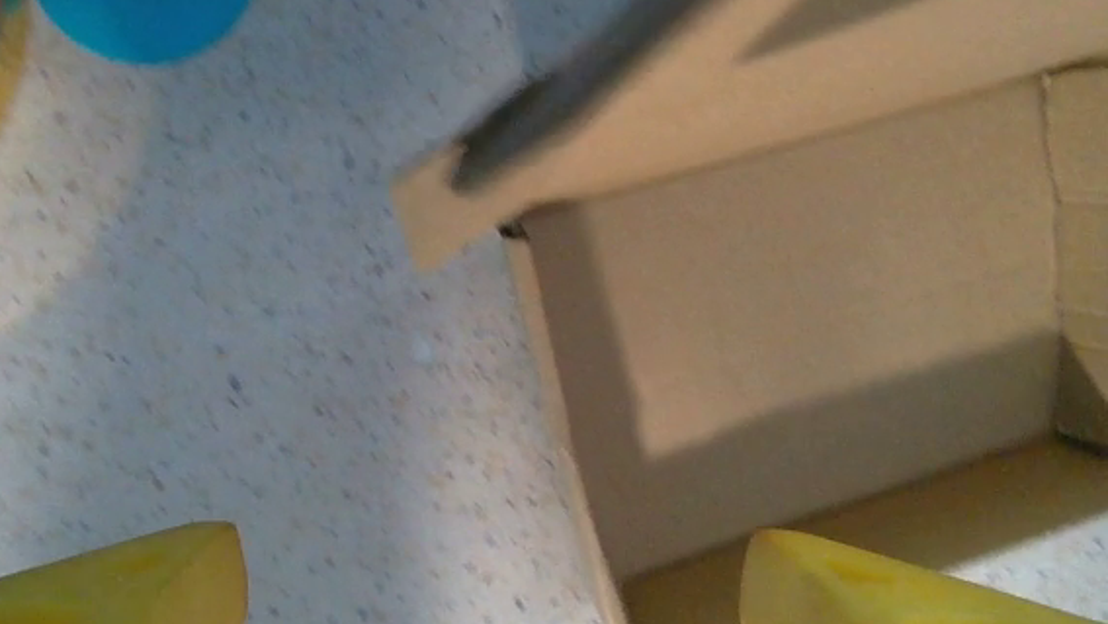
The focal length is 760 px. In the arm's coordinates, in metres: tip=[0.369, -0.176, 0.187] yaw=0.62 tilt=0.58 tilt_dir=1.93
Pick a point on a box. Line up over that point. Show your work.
Box: at (802, 212)
Spot straight below the gripper: (411, 431)
Error right in the image ~ 0.131 m
Error up in the image ~ 0.076 m
Image right, in the arm's axes = (cos(yaw), sin(yaw)) = (cos(0.62), sin(0.62)) = (0.814, 0.581)
Image up, in the arm's axes = (-sin(yaw), cos(yaw)) = (-0.581, 0.814)
Move = error right * image right + error up * image up = 0.131 * (0.814, 0.581) + 0.076 * (-0.581, 0.814) = (0.062, 0.138) m
Goal = tip + move = (0.369, -0.176) + (0.062, 0.138) = (0.431, -0.038) m
Distance to move = sqrt(0.062**2 + 0.138**2) = 0.151 m
Already lined up (within 0.02 m)? 0.151 >= 0.02, so no
